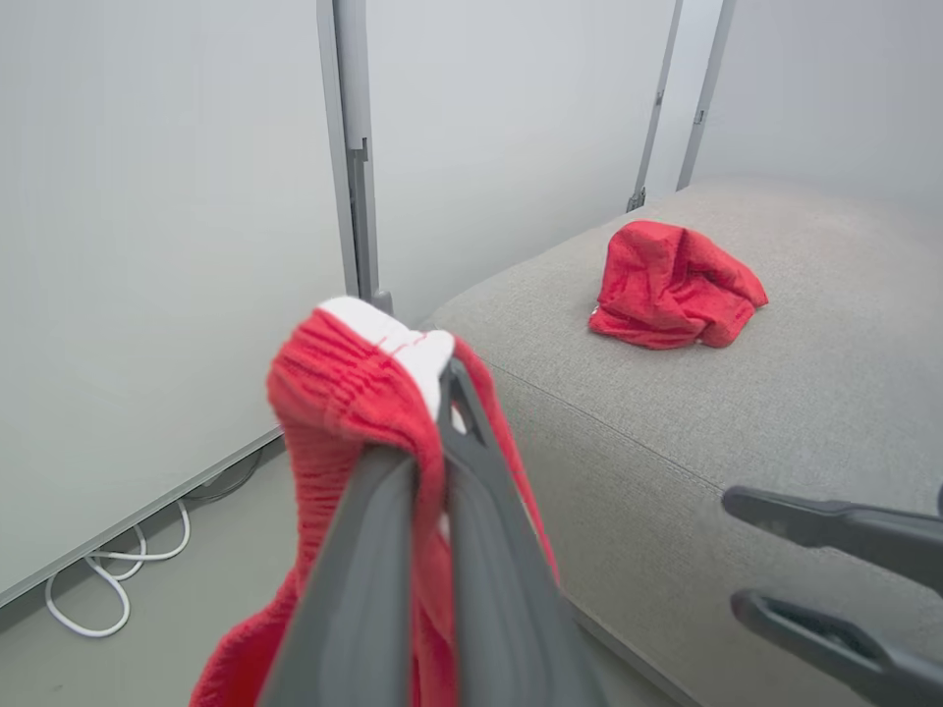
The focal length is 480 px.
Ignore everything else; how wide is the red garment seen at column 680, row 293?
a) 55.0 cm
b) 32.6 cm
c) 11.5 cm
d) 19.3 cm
c)

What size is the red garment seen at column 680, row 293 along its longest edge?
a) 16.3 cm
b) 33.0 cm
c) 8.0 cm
a)

